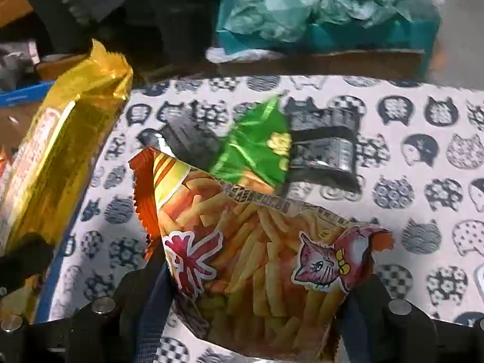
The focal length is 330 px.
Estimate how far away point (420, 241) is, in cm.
25.8
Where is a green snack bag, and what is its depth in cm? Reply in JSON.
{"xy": [257, 144], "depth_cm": 26.7}
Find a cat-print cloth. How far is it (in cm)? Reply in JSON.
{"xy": [467, 175], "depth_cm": 26.9}
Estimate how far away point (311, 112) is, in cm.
30.9
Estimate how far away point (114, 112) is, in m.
0.16
